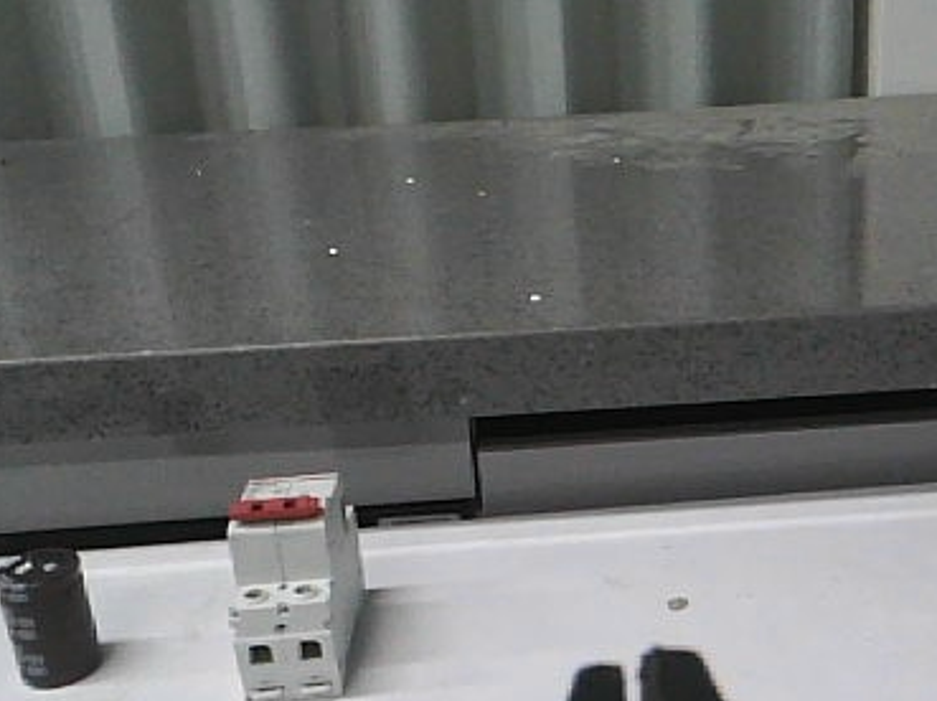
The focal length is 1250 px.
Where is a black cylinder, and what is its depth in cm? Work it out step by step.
Position in the image: (39, 587)
Endpoints: (32, 553), (64, 683)
Size in pixels = √((64 − 32)² + (683 − 553)²) = 134 px
Real size ≈ 5.1 cm
Distance = focal length × real size ÷ size in pixels = 1250 × 5.1 ÷ 134 = 47.6 cm
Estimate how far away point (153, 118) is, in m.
1.058
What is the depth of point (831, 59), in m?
1.097
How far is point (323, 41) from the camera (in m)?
1.065
